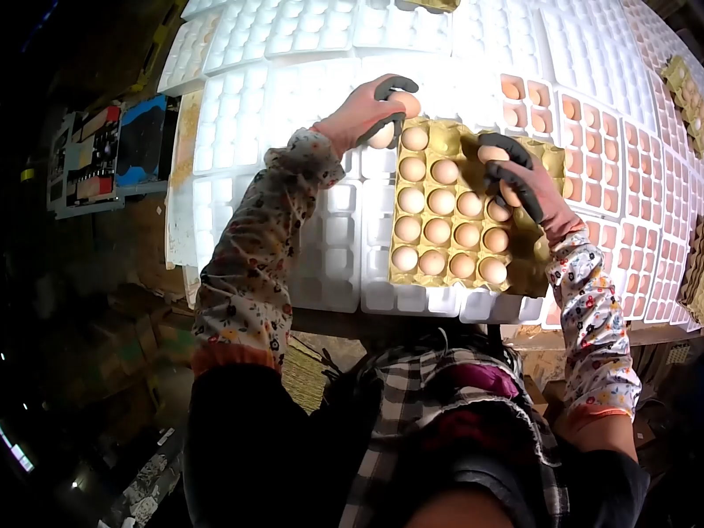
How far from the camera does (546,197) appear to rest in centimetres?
24.5

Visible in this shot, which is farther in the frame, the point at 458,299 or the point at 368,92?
the point at 458,299

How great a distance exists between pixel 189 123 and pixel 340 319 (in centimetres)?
66.3

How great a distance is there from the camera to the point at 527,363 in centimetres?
133.3

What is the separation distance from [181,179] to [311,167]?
52.4 cm

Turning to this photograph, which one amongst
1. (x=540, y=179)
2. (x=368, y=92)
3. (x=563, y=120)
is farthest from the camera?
(x=563, y=120)

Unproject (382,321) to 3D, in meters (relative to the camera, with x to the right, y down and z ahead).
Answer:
(0.071, 0.139, 0.638)

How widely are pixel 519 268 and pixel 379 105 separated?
334 millimetres

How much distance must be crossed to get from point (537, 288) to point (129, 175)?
120.4cm

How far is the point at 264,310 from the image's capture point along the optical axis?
9.32 inches

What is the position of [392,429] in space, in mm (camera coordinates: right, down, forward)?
(31, 137, 191)

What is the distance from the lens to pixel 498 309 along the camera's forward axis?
1.475ft

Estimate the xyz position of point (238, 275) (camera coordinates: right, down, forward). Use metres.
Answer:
(-0.105, 0.010, 0.235)

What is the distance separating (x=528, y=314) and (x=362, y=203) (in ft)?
1.35

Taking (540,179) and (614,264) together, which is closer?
(540,179)

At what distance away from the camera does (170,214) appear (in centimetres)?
60.7

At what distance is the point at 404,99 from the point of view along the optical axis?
30.5cm

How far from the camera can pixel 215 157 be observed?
0.48 metres

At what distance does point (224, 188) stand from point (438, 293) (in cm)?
49.2

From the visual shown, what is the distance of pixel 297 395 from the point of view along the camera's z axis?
43.11 inches

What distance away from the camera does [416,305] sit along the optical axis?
0.50m

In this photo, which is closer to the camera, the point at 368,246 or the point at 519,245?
the point at 519,245

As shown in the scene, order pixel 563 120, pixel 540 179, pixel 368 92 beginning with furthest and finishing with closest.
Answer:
1. pixel 563 120
2. pixel 368 92
3. pixel 540 179
